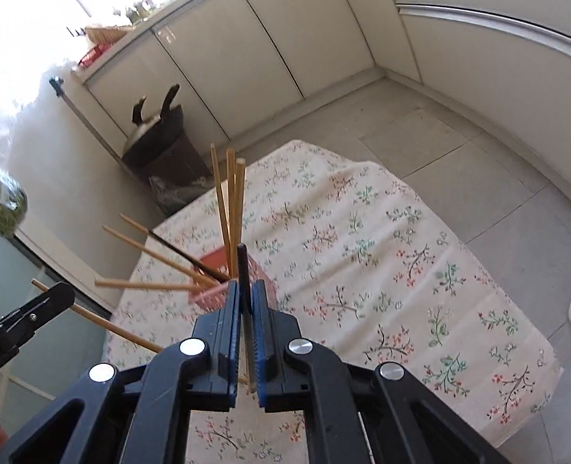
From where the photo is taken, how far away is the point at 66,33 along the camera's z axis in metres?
0.898

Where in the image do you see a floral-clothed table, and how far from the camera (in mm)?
(393, 284), 331 mm

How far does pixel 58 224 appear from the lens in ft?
2.029

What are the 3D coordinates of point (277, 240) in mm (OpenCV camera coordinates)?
(-13, 14, 471)

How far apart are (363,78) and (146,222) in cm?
118.4

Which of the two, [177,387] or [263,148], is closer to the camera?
[177,387]

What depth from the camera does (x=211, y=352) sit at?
0.081 metres

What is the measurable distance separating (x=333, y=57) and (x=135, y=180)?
1.038 meters

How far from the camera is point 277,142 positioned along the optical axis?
49.89 inches

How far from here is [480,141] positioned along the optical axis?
28.76 inches

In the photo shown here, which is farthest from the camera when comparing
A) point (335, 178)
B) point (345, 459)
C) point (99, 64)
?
point (99, 64)

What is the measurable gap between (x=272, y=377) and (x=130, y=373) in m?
0.042

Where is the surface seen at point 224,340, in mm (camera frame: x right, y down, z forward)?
(-18, 34, 86)

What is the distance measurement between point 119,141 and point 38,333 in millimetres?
992

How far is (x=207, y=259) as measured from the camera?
0.369m

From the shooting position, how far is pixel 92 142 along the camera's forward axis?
0.904 m

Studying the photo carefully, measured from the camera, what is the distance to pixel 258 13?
3.112 ft

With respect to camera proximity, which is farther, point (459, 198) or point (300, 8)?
point (300, 8)
